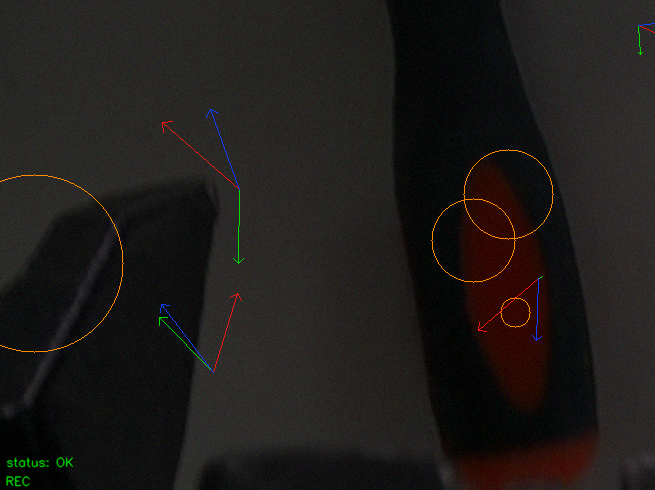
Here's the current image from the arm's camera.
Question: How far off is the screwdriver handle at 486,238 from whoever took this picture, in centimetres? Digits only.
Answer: 12.7

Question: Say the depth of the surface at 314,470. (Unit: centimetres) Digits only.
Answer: 5.6

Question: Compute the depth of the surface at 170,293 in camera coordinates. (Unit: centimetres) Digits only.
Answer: 8.9

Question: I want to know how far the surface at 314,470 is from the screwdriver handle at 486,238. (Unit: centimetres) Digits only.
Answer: 7.7

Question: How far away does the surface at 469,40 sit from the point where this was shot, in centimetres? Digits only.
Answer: 13.0

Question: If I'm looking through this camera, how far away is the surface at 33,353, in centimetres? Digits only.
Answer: 6.6

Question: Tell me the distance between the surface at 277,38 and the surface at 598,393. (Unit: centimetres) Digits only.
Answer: 7.2

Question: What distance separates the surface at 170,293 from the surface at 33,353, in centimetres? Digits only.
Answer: 2.4

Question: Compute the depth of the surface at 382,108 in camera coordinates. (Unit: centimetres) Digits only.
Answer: 14.4

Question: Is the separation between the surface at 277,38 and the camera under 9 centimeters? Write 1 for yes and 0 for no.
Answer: 0

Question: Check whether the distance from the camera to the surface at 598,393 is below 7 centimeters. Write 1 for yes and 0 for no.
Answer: 0

